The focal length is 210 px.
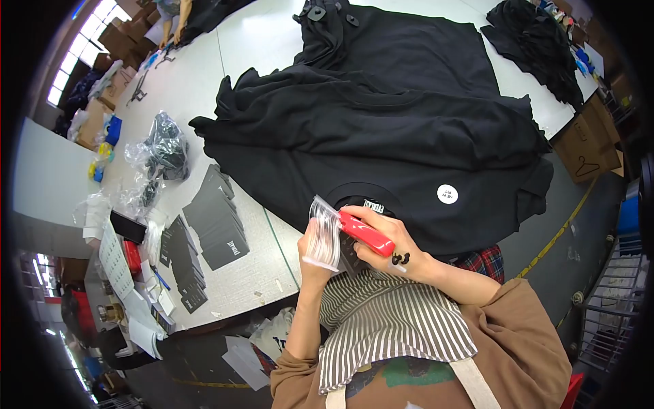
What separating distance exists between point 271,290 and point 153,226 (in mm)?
492

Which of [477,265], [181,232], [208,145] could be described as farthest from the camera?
[477,265]

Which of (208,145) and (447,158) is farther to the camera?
(208,145)

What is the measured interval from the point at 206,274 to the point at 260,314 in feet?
3.136

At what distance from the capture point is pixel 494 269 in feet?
1.867

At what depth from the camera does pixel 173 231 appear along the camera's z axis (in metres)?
0.482

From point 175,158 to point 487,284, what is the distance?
777 mm

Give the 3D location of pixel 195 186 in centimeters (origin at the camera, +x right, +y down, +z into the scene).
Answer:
(-40.9, -5.8, 51.0)

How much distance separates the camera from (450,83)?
1.311 ft

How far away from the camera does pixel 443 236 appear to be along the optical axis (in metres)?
0.322

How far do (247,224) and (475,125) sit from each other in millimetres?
527

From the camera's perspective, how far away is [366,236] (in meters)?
0.276

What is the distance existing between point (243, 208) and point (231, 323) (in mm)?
1254

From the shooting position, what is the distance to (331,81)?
0.383 meters

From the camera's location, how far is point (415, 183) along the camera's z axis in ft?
1.145

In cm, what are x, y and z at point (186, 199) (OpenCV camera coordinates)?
(-44.0, -1.9, 50.9)

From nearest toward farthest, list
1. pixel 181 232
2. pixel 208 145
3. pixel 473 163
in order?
pixel 473 163
pixel 208 145
pixel 181 232

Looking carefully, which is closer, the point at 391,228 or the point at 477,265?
the point at 391,228

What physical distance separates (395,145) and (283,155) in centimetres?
21.1

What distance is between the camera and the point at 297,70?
35.8 cm

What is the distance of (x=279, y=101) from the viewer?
1.148 feet

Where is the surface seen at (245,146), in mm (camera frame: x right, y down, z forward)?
(-188, -124, 397)

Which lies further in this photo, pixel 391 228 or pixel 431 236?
pixel 431 236
